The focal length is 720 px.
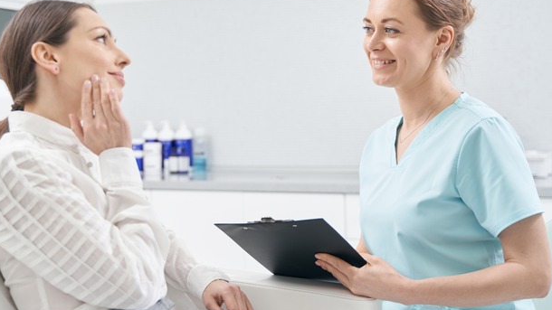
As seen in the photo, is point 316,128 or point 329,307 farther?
point 316,128

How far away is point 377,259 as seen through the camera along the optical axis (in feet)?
4.49

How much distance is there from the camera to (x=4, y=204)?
112cm

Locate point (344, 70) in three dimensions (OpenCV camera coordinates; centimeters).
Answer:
(29, -35, 307)

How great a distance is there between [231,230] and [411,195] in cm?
36

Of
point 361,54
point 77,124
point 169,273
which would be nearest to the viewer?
point 77,124

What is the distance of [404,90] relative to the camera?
153cm

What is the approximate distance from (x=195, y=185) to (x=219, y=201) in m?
0.11

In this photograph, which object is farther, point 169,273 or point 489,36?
point 489,36

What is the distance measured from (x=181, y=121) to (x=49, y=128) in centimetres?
204

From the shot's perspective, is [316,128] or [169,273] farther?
[316,128]

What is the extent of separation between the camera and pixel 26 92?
4.31 ft

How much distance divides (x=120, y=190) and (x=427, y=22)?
0.70 metres

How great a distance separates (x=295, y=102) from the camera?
10.3 feet

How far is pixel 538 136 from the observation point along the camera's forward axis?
2.81 meters

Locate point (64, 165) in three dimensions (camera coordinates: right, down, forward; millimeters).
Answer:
(-352, 18, 1195)

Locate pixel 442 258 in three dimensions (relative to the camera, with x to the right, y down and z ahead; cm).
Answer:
(32, 20, 140)

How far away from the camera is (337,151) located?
3.09 meters

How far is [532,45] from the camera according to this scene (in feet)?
9.22

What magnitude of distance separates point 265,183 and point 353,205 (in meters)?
0.34

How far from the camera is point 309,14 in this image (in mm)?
3107

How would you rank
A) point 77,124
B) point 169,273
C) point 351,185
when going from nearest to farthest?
point 77,124 < point 169,273 < point 351,185

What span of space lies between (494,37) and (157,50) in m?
1.49
